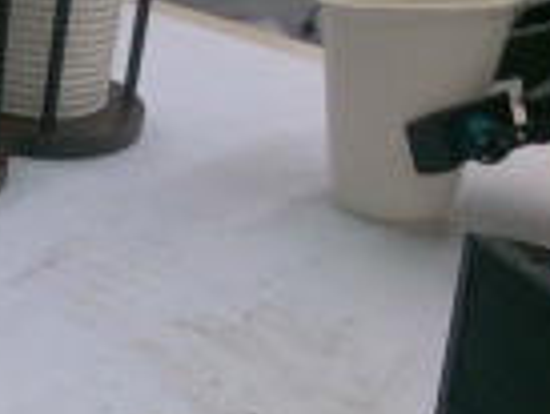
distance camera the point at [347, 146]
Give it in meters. About 0.400m.
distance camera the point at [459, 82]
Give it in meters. About 0.379m.
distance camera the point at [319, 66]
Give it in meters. About 0.620m.
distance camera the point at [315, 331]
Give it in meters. About 0.310m.
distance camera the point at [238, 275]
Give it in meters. About 0.334m.
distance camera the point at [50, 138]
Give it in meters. About 0.383m.
